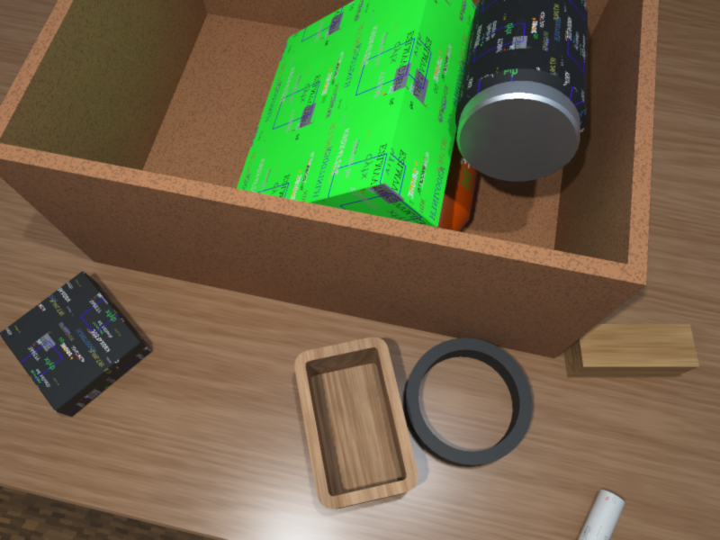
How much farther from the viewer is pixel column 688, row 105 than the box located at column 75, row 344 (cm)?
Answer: Depth difference is 11.3 centimeters.
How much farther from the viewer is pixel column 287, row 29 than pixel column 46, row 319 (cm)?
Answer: Depth difference is 14.2 centimeters.
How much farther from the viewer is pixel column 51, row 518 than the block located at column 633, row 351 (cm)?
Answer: Depth difference is 78.6 centimeters.
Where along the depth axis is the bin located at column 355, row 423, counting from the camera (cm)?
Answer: The bin located at column 355, row 423 sits about 45.9 centimeters away.
